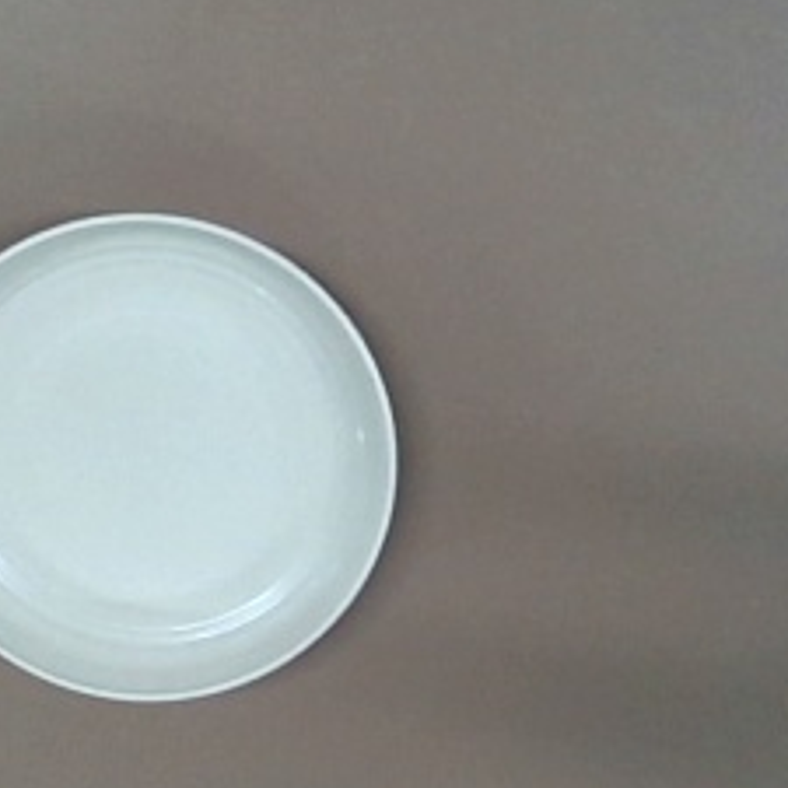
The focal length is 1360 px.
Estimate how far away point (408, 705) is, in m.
0.579
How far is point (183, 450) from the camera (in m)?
0.552
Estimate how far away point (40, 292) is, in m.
0.535
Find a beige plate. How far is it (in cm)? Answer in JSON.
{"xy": [141, 460], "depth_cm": 55.4}
